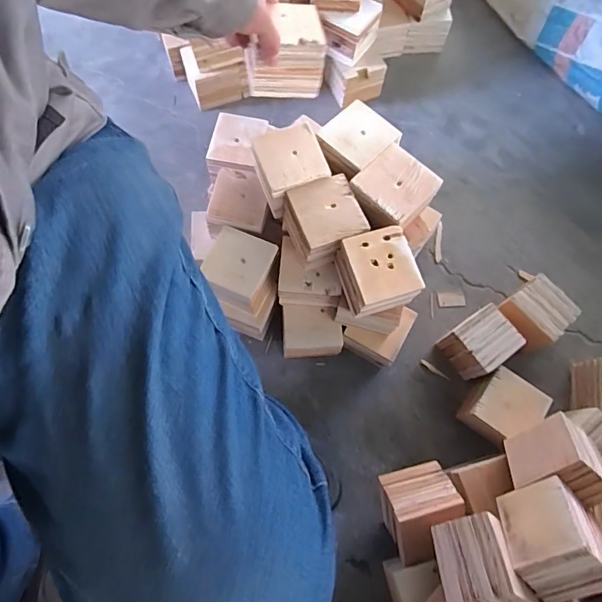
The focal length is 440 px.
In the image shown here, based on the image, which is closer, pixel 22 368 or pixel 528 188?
pixel 22 368

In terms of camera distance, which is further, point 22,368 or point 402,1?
point 402,1

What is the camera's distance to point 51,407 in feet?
0.84

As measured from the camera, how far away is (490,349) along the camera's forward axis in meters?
0.67

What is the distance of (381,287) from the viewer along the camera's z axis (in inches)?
21.80

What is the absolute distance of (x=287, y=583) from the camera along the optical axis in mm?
223

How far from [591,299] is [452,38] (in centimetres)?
67.9

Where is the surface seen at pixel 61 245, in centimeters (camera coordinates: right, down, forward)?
(-15.0, -3.5, 27.6)

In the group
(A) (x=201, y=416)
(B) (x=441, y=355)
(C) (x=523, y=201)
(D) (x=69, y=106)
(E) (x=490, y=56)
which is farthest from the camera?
(E) (x=490, y=56)

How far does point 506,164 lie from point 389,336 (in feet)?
1.60

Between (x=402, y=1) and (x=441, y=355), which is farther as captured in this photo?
(x=402, y=1)

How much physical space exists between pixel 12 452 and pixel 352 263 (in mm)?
398

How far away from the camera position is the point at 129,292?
0.882 ft

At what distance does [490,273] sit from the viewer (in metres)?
0.81

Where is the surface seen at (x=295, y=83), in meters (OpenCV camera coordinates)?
(-0.007, -0.292, 0.586)

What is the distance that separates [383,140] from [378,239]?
159 millimetres

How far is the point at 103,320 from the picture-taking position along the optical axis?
0.854 ft

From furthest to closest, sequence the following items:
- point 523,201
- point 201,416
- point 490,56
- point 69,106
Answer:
1. point 490,56
2. point 523,201
3. point 69,106
4. point 201,416

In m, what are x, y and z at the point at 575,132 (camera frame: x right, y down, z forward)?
(0.603, -0.372, 0.962)

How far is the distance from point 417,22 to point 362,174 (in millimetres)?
550

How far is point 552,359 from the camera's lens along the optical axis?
0.77 meters

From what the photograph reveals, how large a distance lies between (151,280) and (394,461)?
556 mm

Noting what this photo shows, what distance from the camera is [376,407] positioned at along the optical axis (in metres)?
0.73
